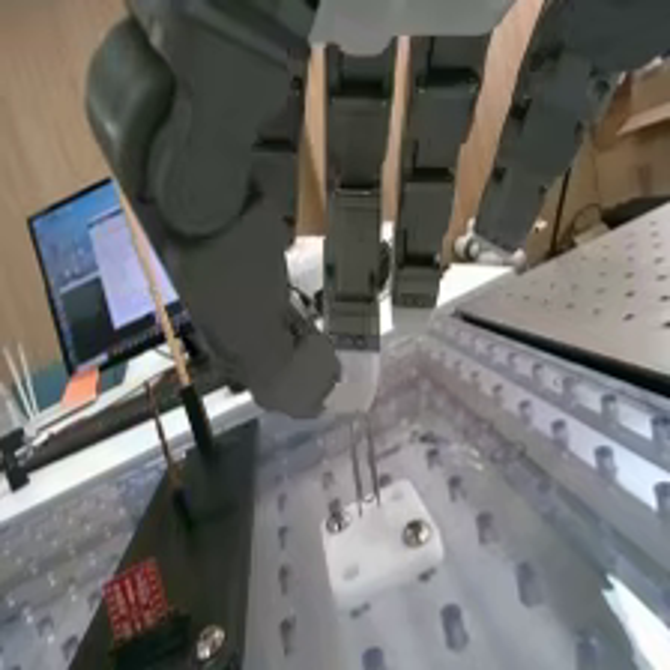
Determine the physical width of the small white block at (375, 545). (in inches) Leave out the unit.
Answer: 1.5
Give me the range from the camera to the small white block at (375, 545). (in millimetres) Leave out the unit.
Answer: 147
